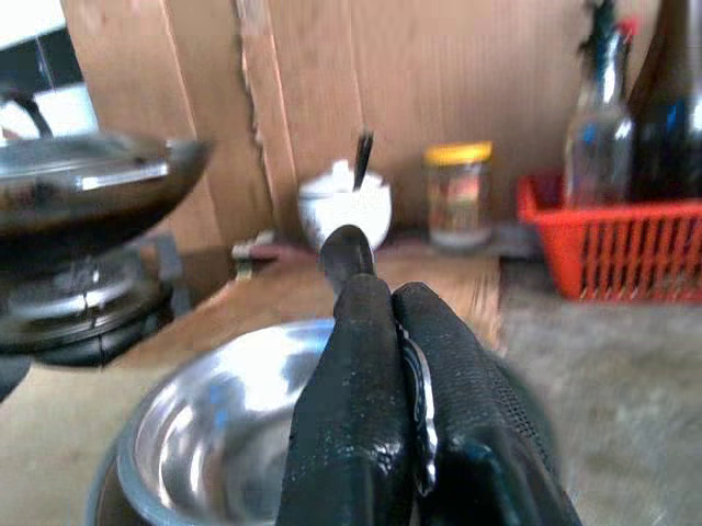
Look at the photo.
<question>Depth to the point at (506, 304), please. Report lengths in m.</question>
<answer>I'd say 0.369 m.</answer>
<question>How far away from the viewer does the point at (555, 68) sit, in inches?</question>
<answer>Roughly 19.0 in from the viewpoint.</answer>
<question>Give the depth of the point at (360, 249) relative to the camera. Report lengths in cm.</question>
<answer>Roughly 14.1 cm.</answer>
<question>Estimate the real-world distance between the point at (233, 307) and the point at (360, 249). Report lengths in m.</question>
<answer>Close to 0.314 m.</answer>
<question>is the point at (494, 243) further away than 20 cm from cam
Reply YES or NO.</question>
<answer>YES</answer>
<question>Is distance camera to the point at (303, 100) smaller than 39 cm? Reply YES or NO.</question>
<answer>NO</answer>
